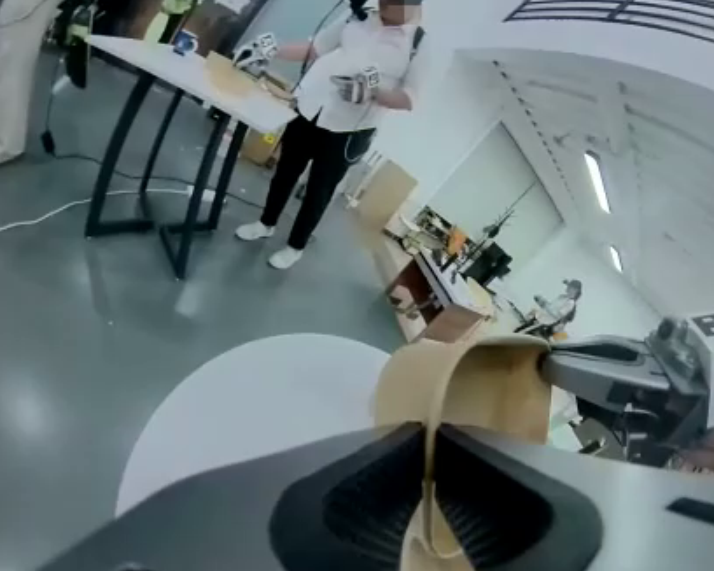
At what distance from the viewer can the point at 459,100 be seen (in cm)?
294.1

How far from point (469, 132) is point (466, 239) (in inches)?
73.94

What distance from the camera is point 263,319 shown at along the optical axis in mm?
1250

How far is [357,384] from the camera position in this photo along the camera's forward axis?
359 mm

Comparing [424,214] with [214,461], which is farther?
[424,214]

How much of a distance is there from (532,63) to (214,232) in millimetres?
2983

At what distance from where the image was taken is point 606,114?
60.74 inches

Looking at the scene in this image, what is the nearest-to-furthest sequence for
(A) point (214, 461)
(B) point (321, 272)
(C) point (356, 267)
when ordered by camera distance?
1. (A) point (214, 461)
2. (B) point (321, 272)
3. (C) point (356, 267)

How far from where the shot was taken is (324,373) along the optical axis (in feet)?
1.13

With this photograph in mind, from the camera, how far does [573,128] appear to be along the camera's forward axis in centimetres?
230.6

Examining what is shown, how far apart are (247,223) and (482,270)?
4.47m

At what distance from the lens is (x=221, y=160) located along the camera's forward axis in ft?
7.02

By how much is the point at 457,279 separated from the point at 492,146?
9.705ft

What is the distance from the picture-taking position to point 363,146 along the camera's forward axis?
1322 millimetres

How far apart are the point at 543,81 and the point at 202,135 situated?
11.685ft

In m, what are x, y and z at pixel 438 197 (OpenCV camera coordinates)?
(1.244, -1.430, 3.963)

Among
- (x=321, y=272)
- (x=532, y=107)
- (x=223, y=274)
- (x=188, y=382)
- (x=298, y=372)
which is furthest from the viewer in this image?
(x=532, y=107)

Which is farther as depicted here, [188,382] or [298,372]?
[298,372]

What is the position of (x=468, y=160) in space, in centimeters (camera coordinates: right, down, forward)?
(161.4, -195.8, 360.0)

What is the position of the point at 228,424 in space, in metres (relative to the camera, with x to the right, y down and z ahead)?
(-0.129, 0.130, 0.235)

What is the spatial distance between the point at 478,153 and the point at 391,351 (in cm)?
353.0

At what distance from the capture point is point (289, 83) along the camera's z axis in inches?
107.20

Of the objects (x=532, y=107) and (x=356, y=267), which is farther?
(x=532, y=107)
